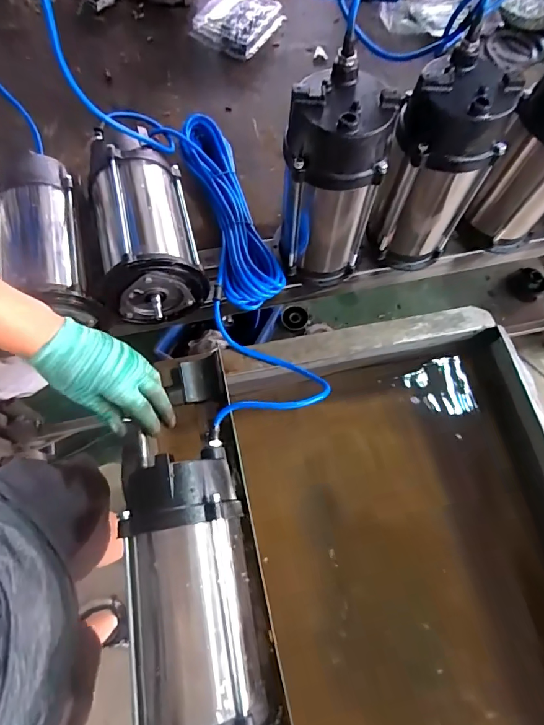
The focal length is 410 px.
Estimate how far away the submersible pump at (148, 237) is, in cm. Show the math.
Endpoints: (128, 136), (156, 323)
True size ≈ 27.2 cm
Size in the image = √((156 - 128)² + (323 - 136)²) = 189 px
Distance from the camera = focal length × true size / size in the image = 410 × 27.2 / 189 = 59.0 cm
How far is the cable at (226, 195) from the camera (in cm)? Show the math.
Endpoints: (186, 120), (263, 304)
True size ≈ 32.2 cm
Size in the image = √((263 - 186)² + (304 - 120)²) = 199 px
Distance from the camera = focal length × true size / size in the image = 410 × 32.2 / 199 = 66.3 cm
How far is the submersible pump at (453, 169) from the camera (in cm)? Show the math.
Endpoints: (489, 60), (382, 261)
True size ≈ 30.8 cm
Size in the image = √((489 - 382)² + (261 - 60)²) = 228 px
Distance from the camera = focal length × true size / size in the image = 410 × 30.8 / 228 = 55.4 cm
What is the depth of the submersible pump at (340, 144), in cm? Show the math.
Endpoints: (348, 34), (292, 277)
True size ≈ 33.3 cm
Size in the image = √((348 - 292)² + (277 - 34)²) = 249 px
Distance from the camera = focal length × true size / size in the image = 410 × 33.3 / 249 = 54.8 cm
